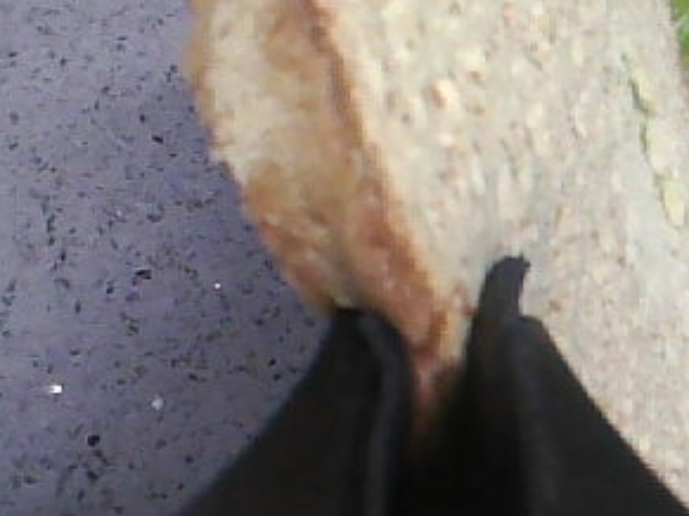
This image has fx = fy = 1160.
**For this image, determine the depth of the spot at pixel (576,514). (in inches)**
About 3.2 in.

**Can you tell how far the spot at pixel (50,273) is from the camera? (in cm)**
Its depth is about 29.6 cm.

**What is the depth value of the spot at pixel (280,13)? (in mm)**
About 110 mm from the camera.

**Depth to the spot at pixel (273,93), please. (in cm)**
About 11.2 cm from the camera.

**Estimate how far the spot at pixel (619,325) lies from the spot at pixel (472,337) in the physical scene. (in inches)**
Roughly 1.8 in in a straight line.

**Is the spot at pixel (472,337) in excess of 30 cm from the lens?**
Nope

